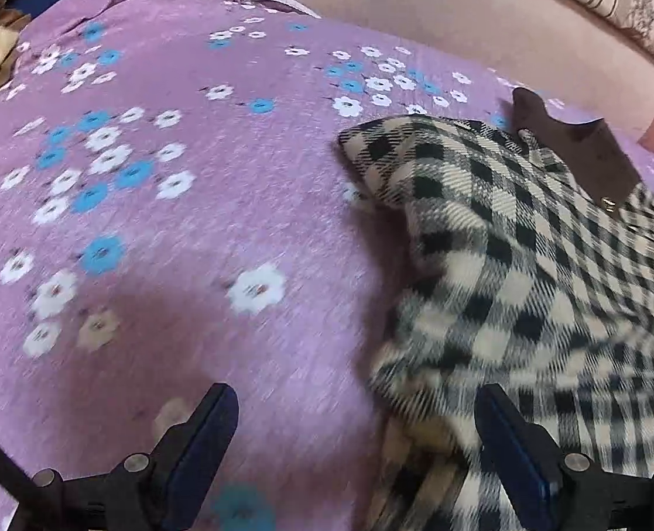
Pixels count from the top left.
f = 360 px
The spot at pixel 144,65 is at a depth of 252 mm.
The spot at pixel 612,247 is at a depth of 196 mm.
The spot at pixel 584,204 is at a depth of 201 mm.
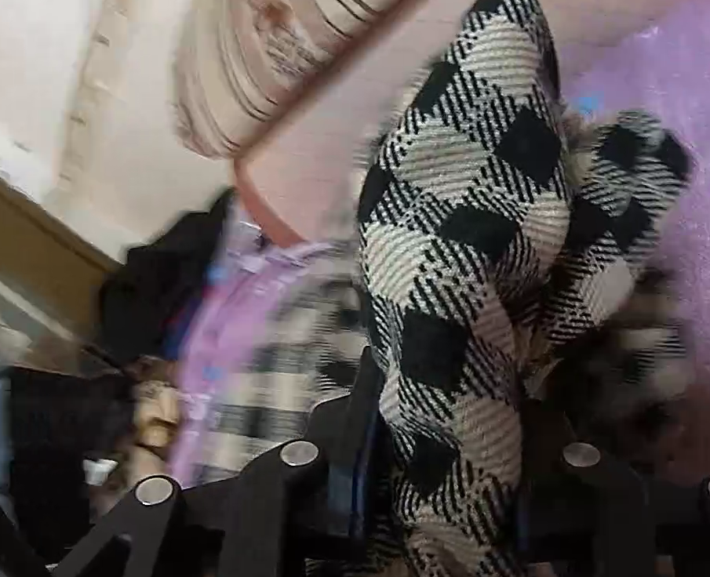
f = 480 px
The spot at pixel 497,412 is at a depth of 76 mm.
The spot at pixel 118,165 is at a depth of 1123 mm.
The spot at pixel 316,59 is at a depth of 459 mm.
